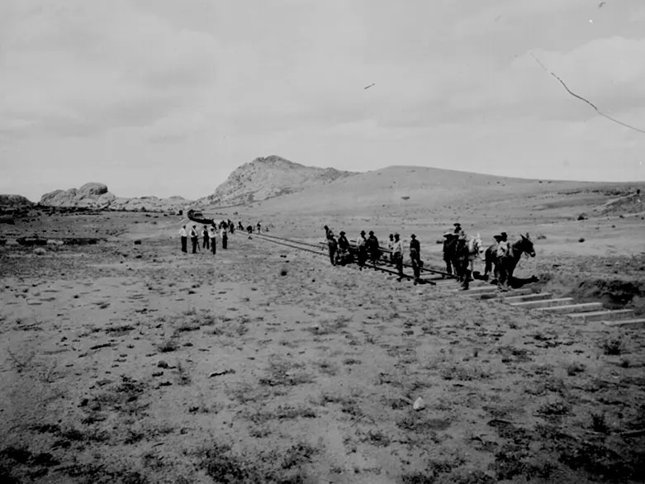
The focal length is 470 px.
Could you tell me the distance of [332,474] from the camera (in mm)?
5296

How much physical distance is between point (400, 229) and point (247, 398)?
45569mm

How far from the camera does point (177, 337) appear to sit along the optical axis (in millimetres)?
10860

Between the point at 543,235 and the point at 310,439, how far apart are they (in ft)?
102

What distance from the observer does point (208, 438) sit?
6.14 m

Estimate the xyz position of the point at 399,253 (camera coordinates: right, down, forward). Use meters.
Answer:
(3.50, 0.55, 21.37)

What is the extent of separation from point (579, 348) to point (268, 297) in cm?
939

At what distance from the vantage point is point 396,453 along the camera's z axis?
5677mm

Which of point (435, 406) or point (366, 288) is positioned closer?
point (435, 406)

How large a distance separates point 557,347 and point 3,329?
12.7m

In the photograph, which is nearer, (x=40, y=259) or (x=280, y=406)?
(x=280, y=406)

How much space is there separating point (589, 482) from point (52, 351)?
9.71 metres

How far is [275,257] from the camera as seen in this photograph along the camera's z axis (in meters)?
29.1

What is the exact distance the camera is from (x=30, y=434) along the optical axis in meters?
6.28

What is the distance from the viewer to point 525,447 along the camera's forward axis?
18.8ft

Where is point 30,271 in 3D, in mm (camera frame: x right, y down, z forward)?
(-13422, 1349, 21551)

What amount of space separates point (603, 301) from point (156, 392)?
40.0 ft

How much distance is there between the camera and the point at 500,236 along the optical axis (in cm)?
1606

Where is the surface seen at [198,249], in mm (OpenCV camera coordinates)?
(-8765, 502, 33179)

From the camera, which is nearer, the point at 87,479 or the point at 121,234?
the point at 87,479

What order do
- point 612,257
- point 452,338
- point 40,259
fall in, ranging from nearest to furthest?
point 452,338
point 612,257
point 40,259

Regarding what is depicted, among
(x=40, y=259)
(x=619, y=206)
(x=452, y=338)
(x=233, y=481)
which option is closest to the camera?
(x=233, y=481)

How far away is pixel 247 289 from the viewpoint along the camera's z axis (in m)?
17.3
